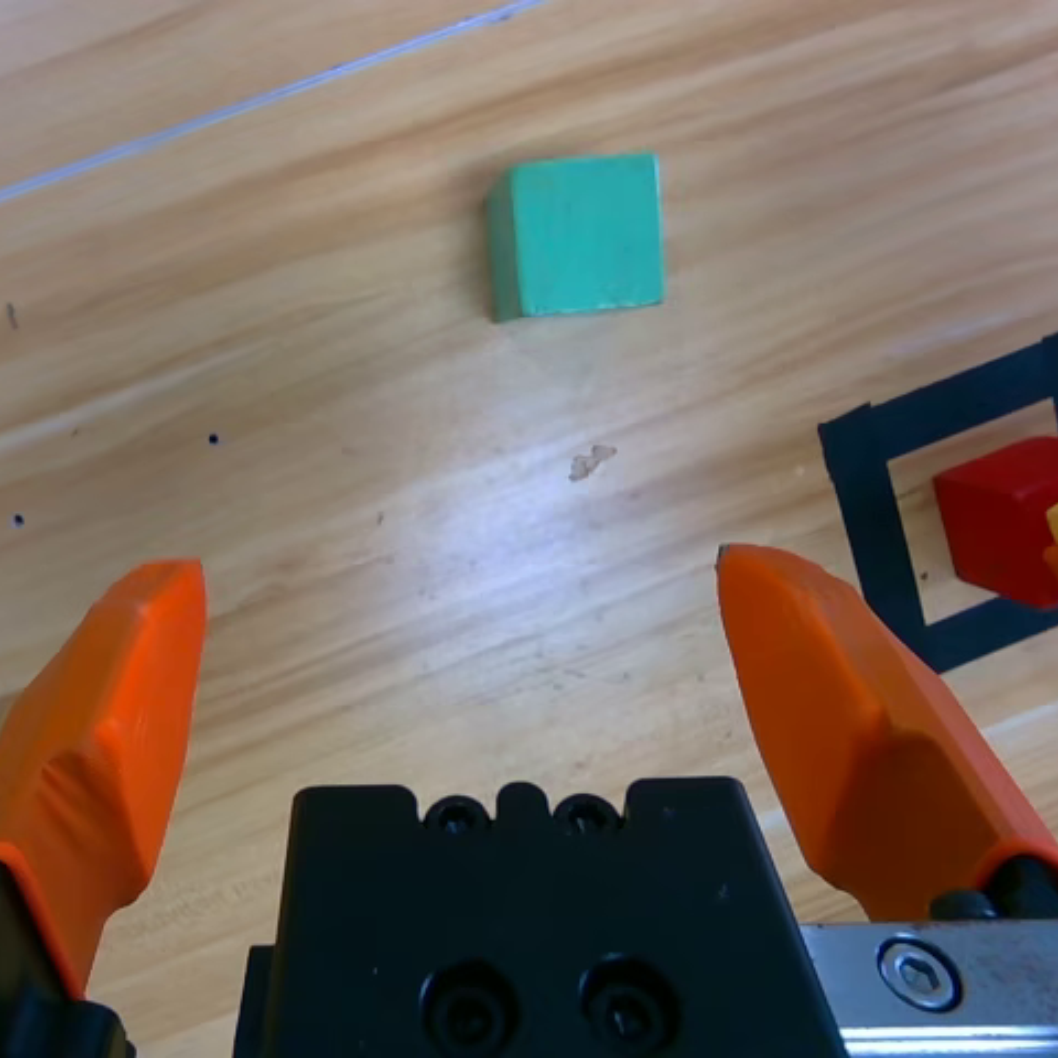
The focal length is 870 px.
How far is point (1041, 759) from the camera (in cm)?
32.0
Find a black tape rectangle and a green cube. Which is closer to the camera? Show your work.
Black tape rectangle: at (867, 499), depth: about 29.6 cm
Green cube: at (580, 236), depth: about 23.3 cm
Compare the depths: 23.3 < 29.6
Closer to the camera: green cube
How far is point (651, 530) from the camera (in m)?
0.292
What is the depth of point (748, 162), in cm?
27.2
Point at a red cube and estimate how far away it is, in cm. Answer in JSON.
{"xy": [1008, 512], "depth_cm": 26.6}
